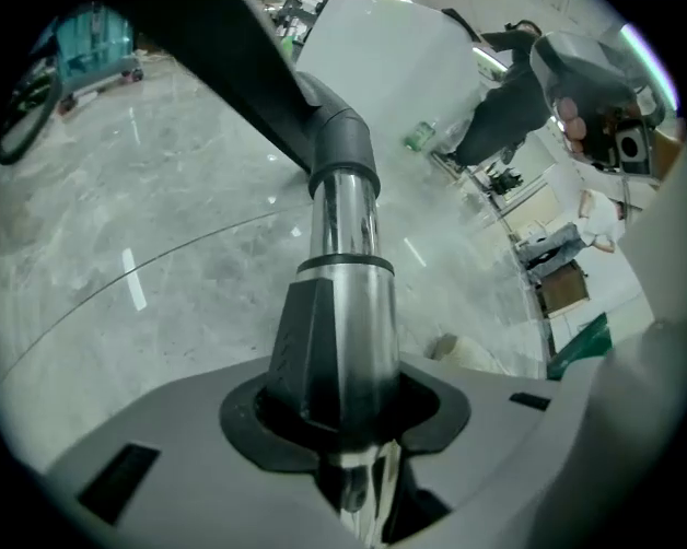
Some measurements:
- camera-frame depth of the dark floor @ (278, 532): No dark floor in view
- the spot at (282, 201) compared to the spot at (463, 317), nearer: The spot at (282, 201)
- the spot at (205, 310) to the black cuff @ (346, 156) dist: 14.8 centimeters
